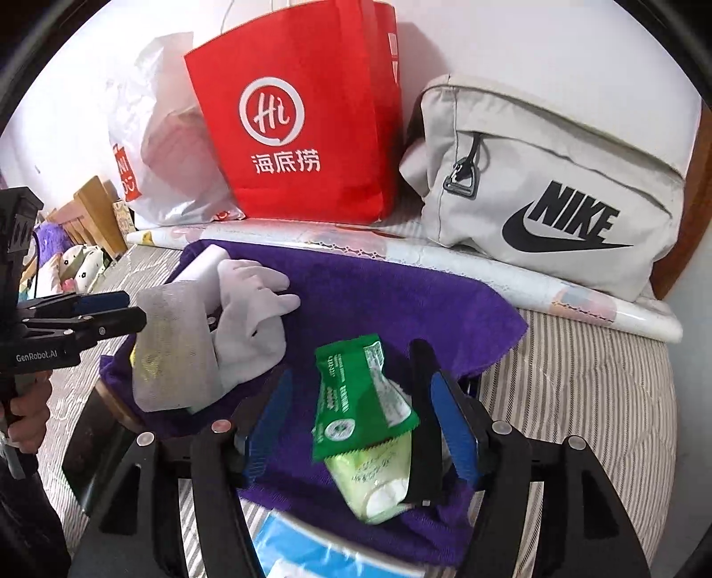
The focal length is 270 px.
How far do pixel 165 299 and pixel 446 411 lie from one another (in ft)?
0.677

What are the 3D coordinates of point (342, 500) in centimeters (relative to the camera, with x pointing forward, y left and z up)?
(14.6, 1.2, -13.1)

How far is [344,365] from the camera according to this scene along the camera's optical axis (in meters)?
0.196

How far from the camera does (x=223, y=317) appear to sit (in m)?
0.200

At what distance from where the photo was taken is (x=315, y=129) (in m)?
0.237

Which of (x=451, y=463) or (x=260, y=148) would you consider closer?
(x=451, y=463)

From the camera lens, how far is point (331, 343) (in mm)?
228

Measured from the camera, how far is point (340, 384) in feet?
0.577

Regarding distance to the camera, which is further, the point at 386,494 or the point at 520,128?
the point at 520,128

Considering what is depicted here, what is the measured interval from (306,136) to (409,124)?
0.129m

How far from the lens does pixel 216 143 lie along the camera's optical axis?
28.0cm

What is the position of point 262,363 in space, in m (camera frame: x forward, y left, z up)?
(0.213, 0.082, -0.050)

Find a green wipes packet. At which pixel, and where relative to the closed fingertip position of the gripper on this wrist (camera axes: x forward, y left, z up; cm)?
[356,400], offset (2.6, 0.4, -2.1)

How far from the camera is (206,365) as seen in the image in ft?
0.604

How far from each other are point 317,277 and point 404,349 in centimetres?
10.5

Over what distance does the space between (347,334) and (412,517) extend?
0.156 metres

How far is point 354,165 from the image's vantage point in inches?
10.32

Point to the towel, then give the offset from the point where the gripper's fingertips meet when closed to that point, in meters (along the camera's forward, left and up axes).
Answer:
[378,289], offset (0.111, -0.014, 0.048)

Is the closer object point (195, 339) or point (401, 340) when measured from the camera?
point (195, 339)
